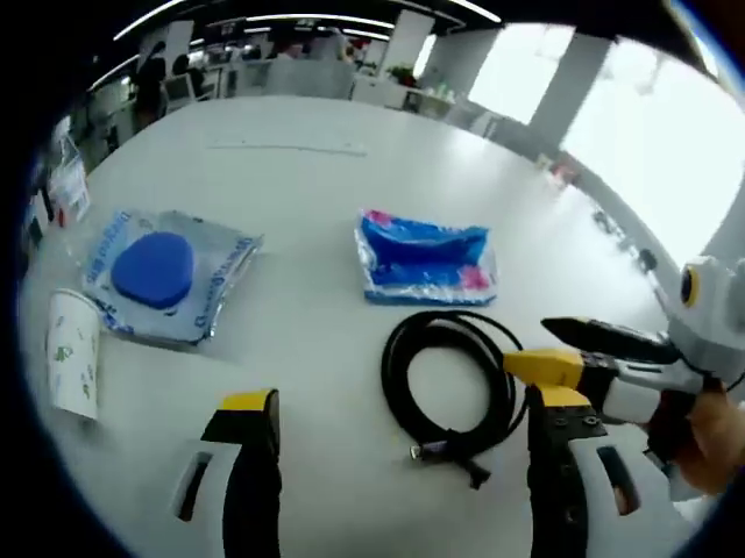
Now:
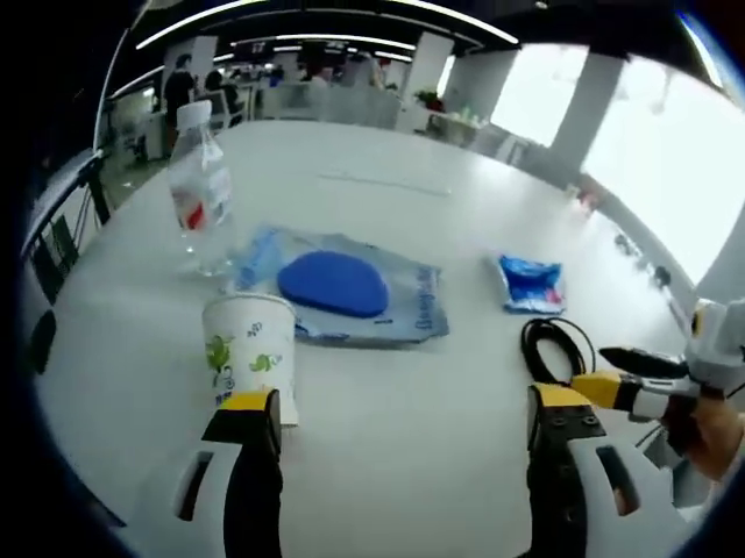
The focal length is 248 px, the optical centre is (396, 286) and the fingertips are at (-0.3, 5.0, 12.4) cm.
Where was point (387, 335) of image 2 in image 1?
[162, 331]
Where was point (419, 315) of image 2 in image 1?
[204, 307]
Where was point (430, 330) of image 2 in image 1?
[202, 329]
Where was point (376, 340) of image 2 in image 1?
[153, 336]
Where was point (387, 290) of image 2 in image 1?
[192, 273]
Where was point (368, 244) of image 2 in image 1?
[196, 218]
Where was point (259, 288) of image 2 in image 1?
[99, 279]
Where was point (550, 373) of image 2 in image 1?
[415, 404]
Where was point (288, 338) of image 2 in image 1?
[81, 332]
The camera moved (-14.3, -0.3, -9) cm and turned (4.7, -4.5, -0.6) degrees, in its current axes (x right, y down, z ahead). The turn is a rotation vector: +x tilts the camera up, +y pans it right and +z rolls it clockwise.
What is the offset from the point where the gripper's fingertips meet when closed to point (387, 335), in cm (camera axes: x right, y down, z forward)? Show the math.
Match in image 1: (162, 331)
Lens distortion: too large to triangulate
Depth by eye: about 21.5 cm
Right of the camera = (x - centre x) * depth / focal length = (387 - 396) * 21.5 / 248 = -0.8 cm
Down from the camera = (y - centre y) * depth / focal length = (335 - 286) * 21.5 / 248 = 4.2 cm
Offset = (right, down, depth) - fingertips = (-0.8, 4.2, 21.5) - (-0.3, 5.0, 12.4) = (-0.5, -0.8, 9.1) cm
Between the fingers? no
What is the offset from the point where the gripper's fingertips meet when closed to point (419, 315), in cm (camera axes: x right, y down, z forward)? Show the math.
Match in image 1: (204, 307)
Lens distortion: too large to triangulate
Depth by eye: about 23.0 cm
Right of the camera = (x - centre x) * depth / focal length = (419 - 396) * 23.0 / 248 = 2.1 cm
Down from the camera = (y - centre y) * depth / focal length = (315 - 286) * 23.0 / 248 = 2.7 cm
Offset = (right, down, depth) - fingertips = (2.1, 2.7, 23.0) - (-0.3, 5.0, 12.4) = (2.4, -2.3, 10.6) cm
Between the fingers? no
